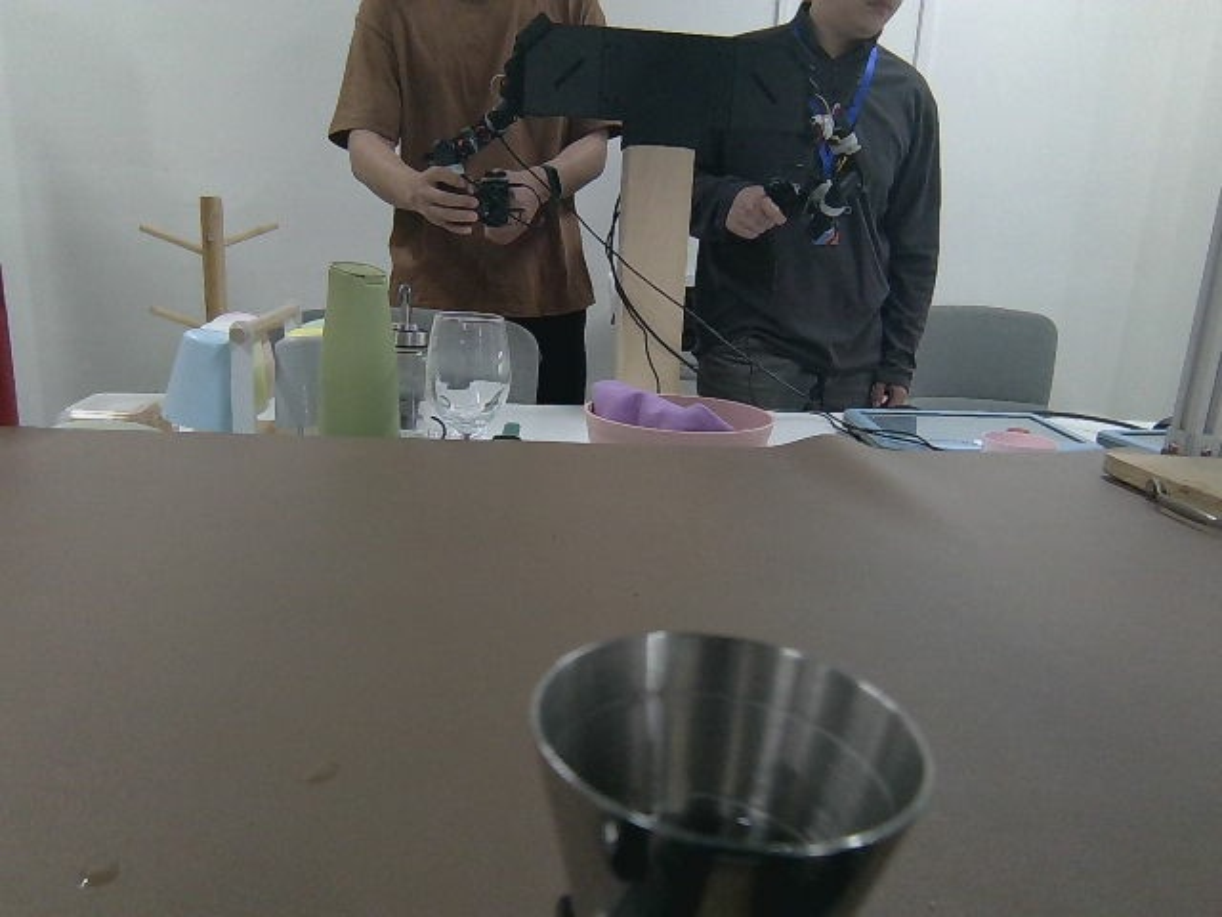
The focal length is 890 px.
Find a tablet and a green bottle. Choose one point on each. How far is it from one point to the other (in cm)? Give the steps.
Tablet: pixel (957, 430), depth ≈ 124.8 cm
Green bottle: pixel (358, 400), depth ≈ 75.5 cm
Difference across the image ≈ 70.1 cm
Depth difference = 124.8 - 75.5 = 49.3 cm
Total distance = √(difference across the image² + depth difference²) = √(70.1² + 49.3²) = 85.7 cm
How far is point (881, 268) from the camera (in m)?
1.719
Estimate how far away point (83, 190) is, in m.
2.328
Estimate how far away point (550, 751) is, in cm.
19.6
